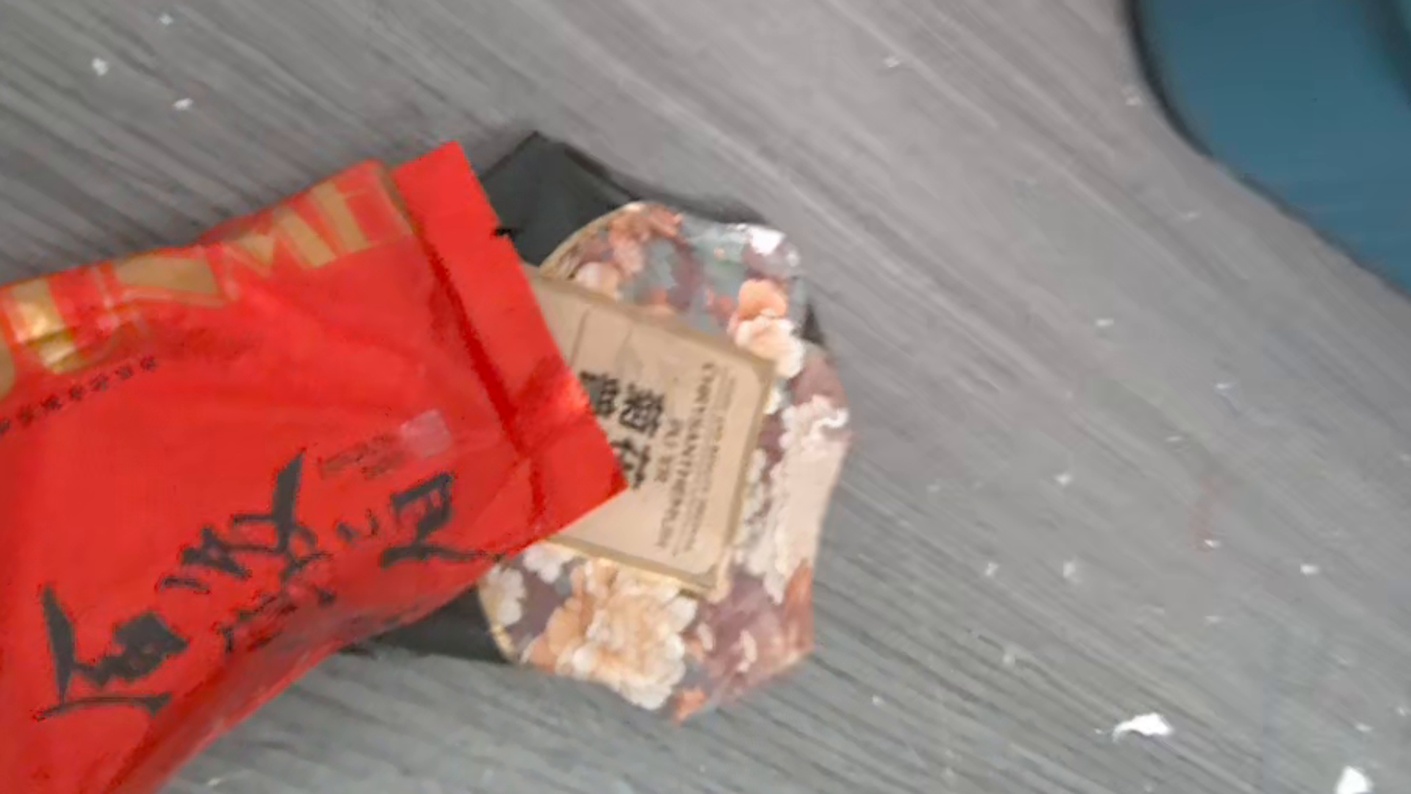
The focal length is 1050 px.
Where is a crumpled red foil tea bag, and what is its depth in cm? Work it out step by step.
Position in the image: (155, 551)
Opposite edges: (42, 278), (216, 738)
Span in pixels = √((216 − 42)² + (738 − 278)²) = 492 px
Real span ≈ 5.2 cm
Distance from the camera = focal length × real span ÷ span in pixels = 1050 × 5.2 ÷ 492 = 11.1 cm
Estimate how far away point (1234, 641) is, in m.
0.236
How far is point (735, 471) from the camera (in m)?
0.172
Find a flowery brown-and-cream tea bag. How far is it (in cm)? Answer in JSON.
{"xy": [674, 481], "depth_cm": 16.7}
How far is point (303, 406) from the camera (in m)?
0.126
